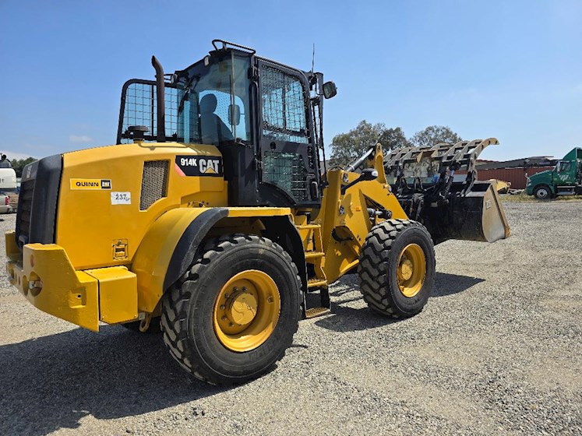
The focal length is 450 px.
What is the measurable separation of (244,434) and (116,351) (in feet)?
7.09

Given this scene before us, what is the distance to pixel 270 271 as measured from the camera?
3.90 m

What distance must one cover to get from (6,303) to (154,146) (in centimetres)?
442

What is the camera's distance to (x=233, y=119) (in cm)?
433

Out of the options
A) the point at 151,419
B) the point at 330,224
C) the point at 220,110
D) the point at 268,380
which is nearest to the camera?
the point at 151,419

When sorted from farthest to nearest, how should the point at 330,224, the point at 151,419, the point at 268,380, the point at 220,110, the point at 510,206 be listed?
the point at 510,206, the point at 330,224, the point at 220,110, the point at 268,380, the point at 151,419

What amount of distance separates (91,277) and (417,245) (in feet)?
13.1

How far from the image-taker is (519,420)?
308 cm

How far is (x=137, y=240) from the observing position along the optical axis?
3697mm

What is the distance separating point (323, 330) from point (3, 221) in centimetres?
1827

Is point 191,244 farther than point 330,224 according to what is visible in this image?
No

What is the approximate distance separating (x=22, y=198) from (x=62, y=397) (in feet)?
5.94

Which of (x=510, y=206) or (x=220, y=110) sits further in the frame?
(x=510, y=206)

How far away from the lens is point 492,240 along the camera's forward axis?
7.39m

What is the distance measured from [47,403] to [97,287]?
3.58 feet

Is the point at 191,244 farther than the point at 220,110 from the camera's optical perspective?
No

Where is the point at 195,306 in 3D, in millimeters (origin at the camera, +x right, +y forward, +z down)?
(-734, 3420, 677)

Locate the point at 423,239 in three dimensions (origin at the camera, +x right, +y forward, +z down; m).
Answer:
(1.72, 5.82, 0.28)

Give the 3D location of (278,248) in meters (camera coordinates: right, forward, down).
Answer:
(-0.11, 3.97, 0.27)

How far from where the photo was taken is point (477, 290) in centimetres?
680

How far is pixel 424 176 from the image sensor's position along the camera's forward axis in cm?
857

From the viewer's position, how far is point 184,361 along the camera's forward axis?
3414 millimetres

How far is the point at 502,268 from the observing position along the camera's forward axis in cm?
834
